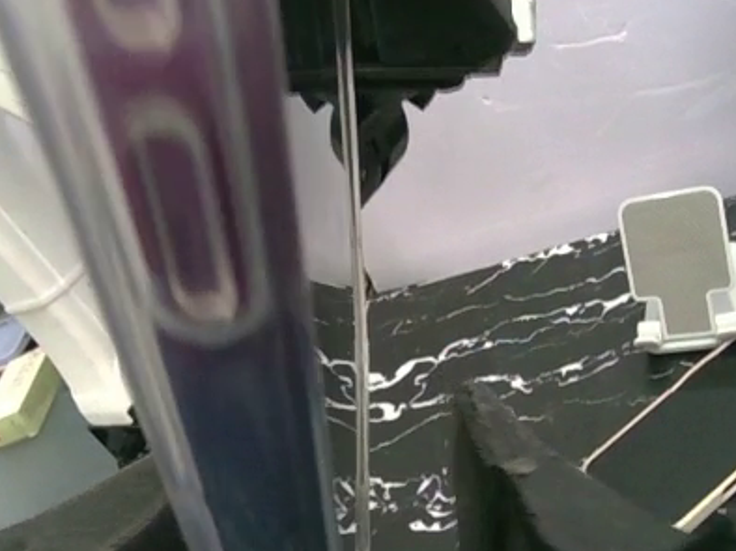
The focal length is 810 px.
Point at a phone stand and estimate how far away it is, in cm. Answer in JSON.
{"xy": [682, 256], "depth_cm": 51.8}
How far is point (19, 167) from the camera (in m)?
0.410
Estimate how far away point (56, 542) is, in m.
0.074
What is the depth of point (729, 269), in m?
0.509
